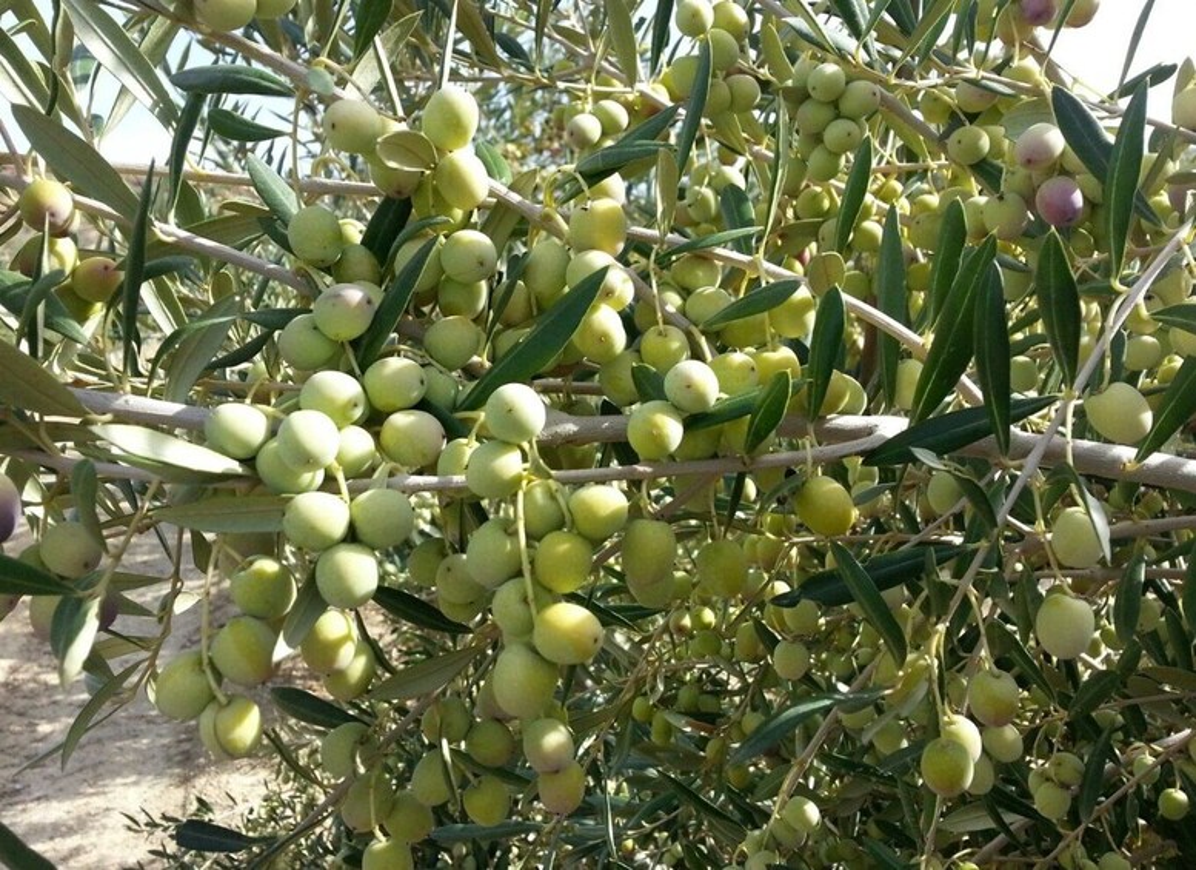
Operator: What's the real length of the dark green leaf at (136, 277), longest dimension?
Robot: About 62 millimeters, I think.
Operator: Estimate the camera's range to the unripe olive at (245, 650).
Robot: It's about 502 millimeters away.
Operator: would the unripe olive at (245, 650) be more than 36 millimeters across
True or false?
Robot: False
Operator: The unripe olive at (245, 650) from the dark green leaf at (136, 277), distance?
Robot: 119 millimeters or so.
